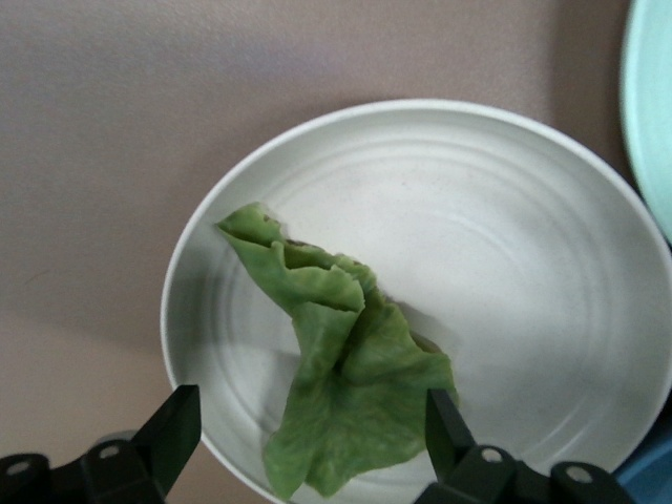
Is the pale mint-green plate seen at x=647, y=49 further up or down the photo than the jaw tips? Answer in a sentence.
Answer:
The pale mint-green plate seen at x=647, y=49 is further up in the photo.
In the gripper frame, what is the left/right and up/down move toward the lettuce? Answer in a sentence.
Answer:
The in-plane displacement between the gripper axis and the lettuce amounts to 0.6 in to the right and 0.3 in down.
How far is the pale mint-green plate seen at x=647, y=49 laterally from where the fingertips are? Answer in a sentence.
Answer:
Taken left-right from the claw, the pale mint-green plate seen at x=647, y=49 is located 4.1 in to the right.
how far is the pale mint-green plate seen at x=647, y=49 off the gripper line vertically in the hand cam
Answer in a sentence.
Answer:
To bring the jaws onto the pale mint-green plate seen at x=647, y=49 vertically in the wrist view, the gripper should travel 5.0 in up.
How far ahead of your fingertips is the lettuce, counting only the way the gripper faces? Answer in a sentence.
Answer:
Along where the gripper points, the separation between its tips and the lettuce is 0.2 in.
